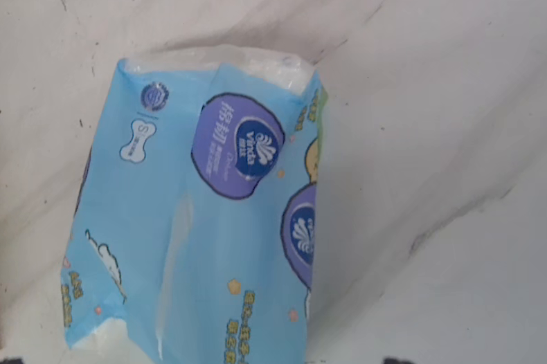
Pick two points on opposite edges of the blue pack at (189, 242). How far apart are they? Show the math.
Real size ≈ 10.0 cm
Opposite edges: (70, 232), (314, 254)
Apparent size = √((314 − 70)² + (254 − 232)²) = 245 px
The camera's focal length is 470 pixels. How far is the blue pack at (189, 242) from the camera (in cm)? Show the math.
Distance = focal length × real size ÷ apparent size = 470 × 10.0 ÷ 245 = 19.2 cm
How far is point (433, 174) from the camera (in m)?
0.209
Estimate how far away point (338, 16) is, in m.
0.246
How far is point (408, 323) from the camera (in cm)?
19.6
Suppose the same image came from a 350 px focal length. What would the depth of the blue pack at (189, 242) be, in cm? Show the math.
Distance = focal length × real size ÷ apparent size = 350 × 10.0 ÷ 245 = 14.3 cm
